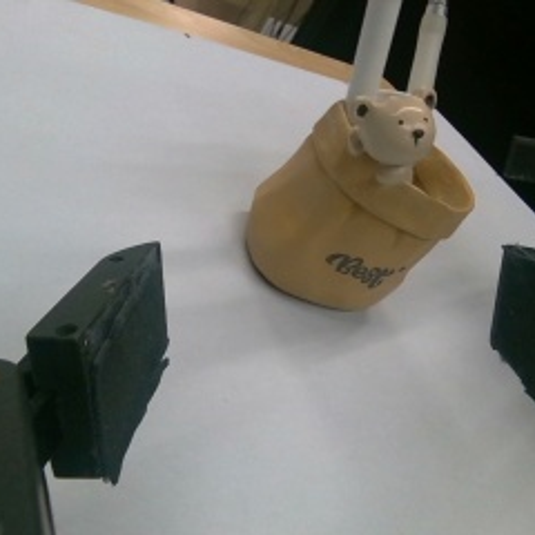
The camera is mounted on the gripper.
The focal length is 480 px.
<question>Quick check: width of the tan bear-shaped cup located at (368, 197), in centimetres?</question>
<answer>9.3</answer>
